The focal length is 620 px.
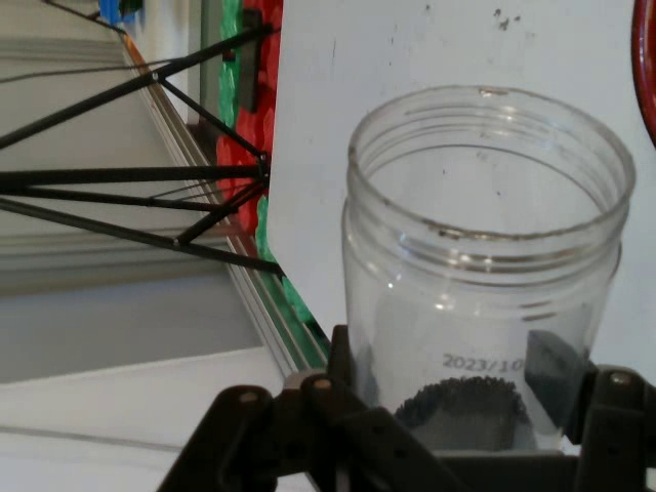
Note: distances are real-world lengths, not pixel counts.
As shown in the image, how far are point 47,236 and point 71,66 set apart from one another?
6.340ft

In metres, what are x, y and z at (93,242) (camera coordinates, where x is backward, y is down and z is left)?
(-1.101, -0.009, 0.413)

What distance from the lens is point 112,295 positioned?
1073 millimetres

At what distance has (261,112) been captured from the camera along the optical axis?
40.02 inches

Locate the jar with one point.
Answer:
(483, 276)

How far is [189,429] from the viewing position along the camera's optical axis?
0.820 meters

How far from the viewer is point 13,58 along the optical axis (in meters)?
2.716

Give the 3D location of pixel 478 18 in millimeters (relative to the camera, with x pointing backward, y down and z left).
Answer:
(-407, -149, -98)

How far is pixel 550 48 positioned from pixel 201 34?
1.021m

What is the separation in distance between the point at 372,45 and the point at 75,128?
161.0 cm

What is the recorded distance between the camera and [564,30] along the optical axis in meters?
0.340

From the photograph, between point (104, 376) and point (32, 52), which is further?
point (32, 52)

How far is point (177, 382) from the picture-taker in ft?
2.948

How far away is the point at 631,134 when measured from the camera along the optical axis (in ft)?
1.000

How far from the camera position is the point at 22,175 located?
33.03 inches

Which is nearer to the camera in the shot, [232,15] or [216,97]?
[232,15]

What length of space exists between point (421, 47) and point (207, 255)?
18.92 inches

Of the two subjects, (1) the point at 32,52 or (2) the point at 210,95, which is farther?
(1) the point at 32,52
